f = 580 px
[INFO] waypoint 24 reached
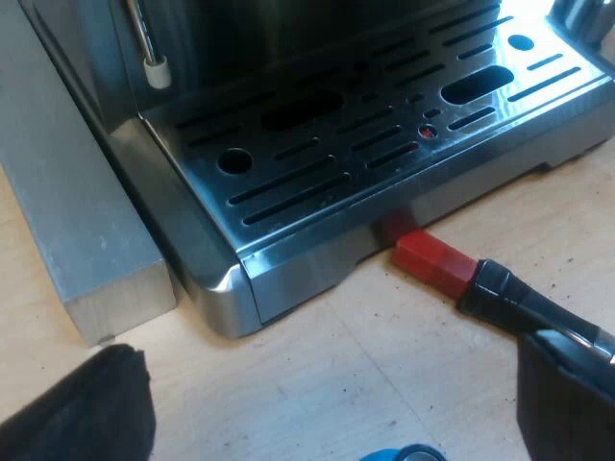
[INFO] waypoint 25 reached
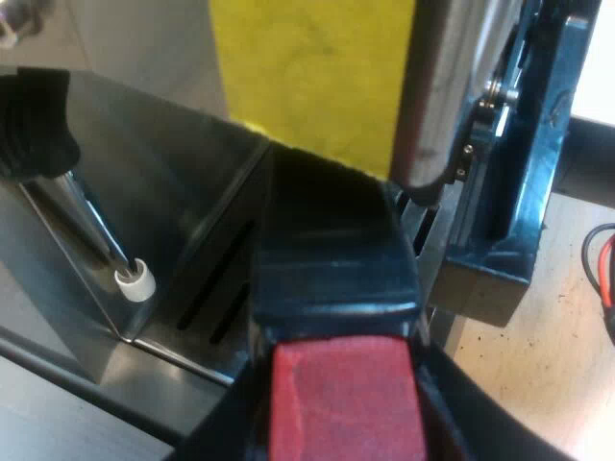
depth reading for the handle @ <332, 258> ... 8.9 cm
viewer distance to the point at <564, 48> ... 14.2 cm
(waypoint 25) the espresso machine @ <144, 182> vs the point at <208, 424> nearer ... the point at <208, 424>
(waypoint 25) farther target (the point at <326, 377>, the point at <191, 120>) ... the point at <191, 120>
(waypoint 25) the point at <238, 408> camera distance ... 8.7 cm
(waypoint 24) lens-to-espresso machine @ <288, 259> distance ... 29.8 cm
